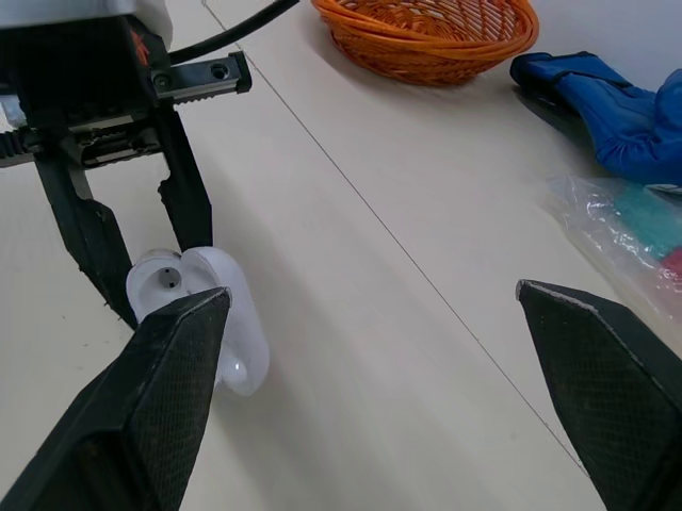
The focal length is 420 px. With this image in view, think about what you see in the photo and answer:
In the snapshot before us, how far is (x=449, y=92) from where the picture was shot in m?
0.508

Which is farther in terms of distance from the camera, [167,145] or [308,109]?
[308,109]

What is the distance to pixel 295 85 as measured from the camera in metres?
0.449

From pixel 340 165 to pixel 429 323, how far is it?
6.71 inches

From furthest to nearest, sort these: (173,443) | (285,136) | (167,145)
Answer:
(285,136) → (167,145) → (173,443)

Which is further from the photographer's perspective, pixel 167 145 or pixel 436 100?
pixel 436 100

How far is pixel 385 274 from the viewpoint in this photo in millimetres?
315

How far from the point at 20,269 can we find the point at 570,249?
42.7cm

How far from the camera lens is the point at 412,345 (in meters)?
0.282

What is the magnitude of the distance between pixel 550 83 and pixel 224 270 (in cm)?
50.7

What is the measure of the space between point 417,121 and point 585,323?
0.411 m

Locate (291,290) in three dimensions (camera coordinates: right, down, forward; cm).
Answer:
(-3.6, 2.4, 28.9)

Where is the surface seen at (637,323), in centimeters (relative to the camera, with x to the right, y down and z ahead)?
(5.1, 1.2, 7.1)

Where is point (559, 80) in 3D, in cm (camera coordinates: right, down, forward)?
(25.5, -20.6, 48.2)

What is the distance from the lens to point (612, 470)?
2.66 inches

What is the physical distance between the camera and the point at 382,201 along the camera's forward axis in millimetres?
364

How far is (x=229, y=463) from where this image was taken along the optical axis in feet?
0.700

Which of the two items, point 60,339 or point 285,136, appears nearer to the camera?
point 60,339

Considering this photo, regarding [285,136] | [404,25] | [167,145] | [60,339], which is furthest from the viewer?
[404,25]

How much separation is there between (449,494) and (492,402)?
66 millimetres

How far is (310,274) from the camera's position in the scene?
30.1 cm

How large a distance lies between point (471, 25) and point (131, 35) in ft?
1.948

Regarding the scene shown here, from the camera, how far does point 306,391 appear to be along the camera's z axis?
0.808 ft
